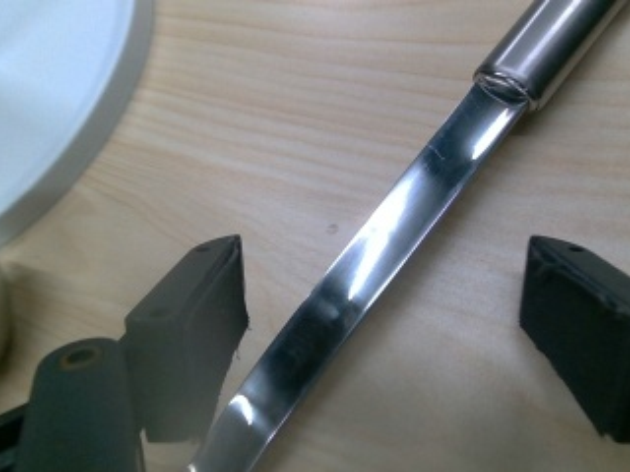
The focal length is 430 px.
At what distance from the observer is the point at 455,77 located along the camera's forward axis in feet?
0.455

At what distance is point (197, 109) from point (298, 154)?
0.178 feet

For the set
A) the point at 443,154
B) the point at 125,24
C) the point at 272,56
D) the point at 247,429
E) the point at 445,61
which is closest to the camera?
the point at 247,429

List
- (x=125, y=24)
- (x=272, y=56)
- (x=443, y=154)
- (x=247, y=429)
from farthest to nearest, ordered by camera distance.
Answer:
(x=125, y=24)
(x=272, y=56)
(x=443, y=154)
(x=247, y=429)

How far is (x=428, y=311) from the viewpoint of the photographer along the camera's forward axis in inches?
4.66

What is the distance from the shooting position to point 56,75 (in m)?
0.204

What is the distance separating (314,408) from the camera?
122mm

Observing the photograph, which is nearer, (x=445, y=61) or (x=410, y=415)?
(x=410, y=415)

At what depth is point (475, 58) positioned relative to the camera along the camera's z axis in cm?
13.8

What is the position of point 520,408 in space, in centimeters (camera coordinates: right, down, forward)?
(5.1, 4.3, 10.2)

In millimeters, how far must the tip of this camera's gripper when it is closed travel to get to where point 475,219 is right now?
33

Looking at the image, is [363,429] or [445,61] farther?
[445,61]

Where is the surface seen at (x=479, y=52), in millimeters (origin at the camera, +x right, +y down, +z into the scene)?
(55, -62, 138)

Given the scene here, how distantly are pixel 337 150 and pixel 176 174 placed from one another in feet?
0.218

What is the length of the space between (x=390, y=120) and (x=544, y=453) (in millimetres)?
105

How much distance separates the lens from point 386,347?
4.71 inches

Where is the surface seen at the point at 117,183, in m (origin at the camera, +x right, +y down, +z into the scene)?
(-0.081, -0.021, 0.181)

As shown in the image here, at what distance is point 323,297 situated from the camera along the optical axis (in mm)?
98

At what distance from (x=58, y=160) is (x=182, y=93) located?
57 mm

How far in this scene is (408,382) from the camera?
11.4 cm

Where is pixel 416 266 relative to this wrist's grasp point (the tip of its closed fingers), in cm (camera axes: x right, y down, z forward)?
(1.3, 0.3, 1.2)

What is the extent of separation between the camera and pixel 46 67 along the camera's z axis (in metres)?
0.208

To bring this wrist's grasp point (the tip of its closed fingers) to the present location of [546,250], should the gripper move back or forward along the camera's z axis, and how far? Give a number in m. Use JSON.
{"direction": "back", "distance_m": 0.031}

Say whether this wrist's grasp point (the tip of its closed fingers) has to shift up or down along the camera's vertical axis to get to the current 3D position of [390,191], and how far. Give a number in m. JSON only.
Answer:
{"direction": "up", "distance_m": 0.019}

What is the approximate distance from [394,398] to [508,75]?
0.093 m

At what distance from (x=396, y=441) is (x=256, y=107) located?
126 millimetres

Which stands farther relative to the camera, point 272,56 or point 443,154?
point 272,56
